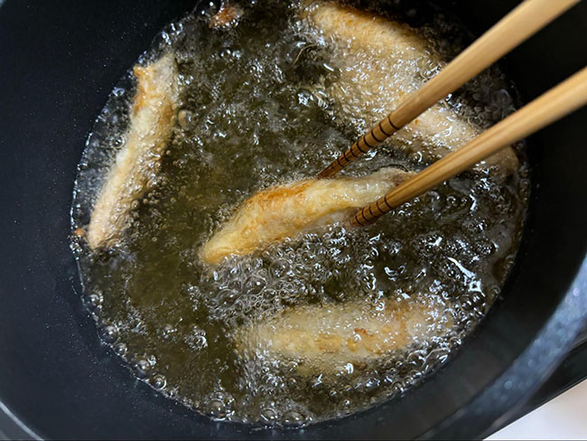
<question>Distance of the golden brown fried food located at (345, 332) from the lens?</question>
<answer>0.316 m</answer>
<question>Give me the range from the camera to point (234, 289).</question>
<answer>0.333 m</answer>
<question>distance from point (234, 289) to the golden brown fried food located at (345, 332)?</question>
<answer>0.052 m</answer>
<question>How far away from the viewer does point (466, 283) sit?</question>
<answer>0.329 m</answer>
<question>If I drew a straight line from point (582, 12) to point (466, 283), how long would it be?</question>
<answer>0.118 m</answer>
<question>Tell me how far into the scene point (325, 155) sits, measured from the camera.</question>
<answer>0.346 m</answer>
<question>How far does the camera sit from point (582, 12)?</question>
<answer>0.303 m</answer>
